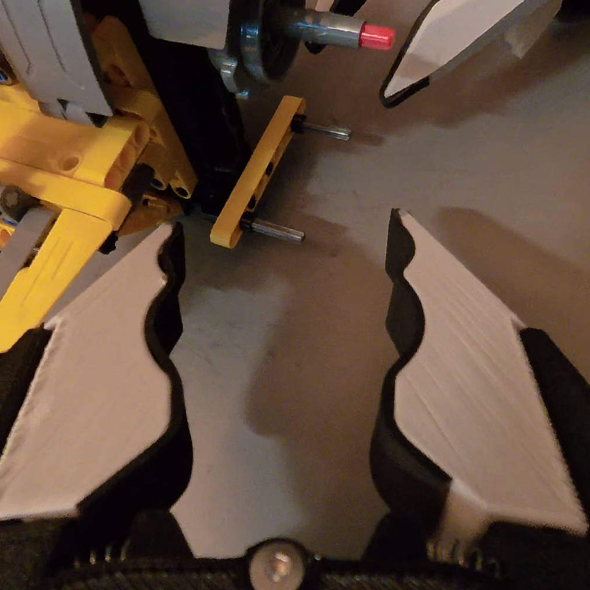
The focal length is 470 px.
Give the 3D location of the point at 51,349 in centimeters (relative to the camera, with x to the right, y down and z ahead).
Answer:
(-4.5, 1.0, 8.6)

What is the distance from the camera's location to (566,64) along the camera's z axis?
21.2cm

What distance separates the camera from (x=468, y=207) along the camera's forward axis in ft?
0.619

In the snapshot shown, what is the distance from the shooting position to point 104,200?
0.116 m

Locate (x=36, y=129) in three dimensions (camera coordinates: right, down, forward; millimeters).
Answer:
(-71, -46, 126)

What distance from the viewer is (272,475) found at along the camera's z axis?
0.157 meters

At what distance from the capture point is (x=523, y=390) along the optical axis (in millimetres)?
81

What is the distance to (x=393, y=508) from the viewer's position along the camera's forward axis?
0.078 m

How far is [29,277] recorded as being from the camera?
111mm

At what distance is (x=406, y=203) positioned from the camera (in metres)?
0.192

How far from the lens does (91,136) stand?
124mm

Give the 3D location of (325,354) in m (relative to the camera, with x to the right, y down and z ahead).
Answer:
(0.011, 0.021, 0.171)
